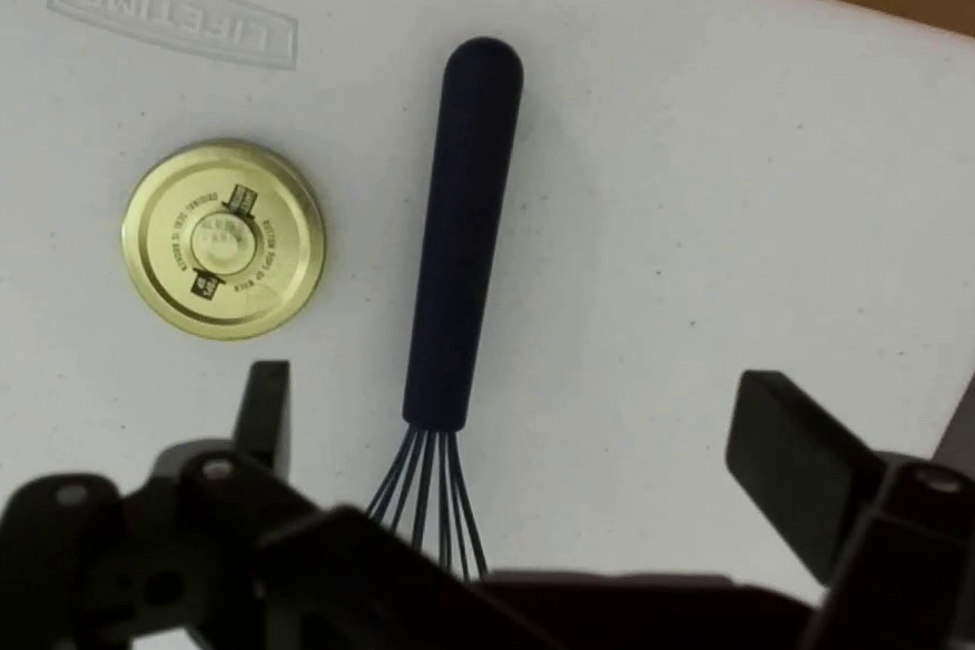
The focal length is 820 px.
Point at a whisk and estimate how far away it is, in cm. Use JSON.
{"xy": [483, 77], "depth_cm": 24.4}
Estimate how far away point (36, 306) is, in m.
0.280
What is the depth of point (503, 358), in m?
0.290
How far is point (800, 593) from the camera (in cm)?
32.3
